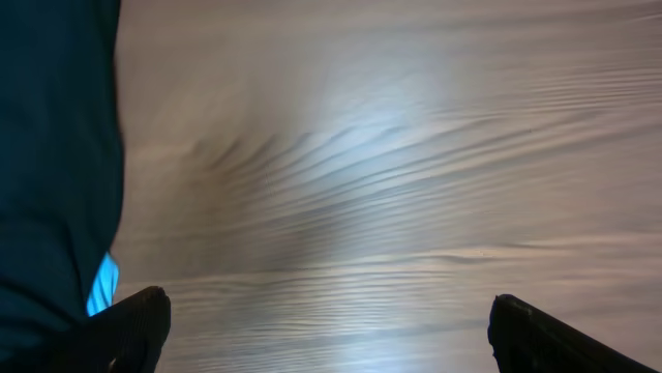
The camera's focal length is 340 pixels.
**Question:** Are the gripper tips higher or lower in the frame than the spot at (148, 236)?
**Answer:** lower

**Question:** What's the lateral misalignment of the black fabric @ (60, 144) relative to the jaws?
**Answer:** left: 8.5 in

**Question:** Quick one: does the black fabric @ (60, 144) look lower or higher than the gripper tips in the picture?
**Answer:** higher

